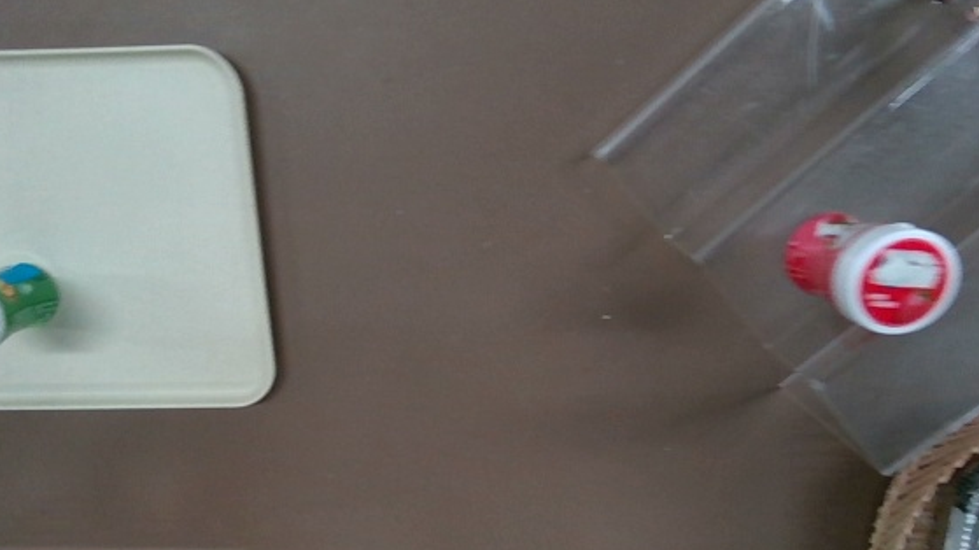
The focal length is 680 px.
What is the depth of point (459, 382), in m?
0.539
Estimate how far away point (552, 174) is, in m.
0.490
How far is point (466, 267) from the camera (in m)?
0.512
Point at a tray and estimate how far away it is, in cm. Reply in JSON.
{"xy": [118, 190], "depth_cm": 49.7}
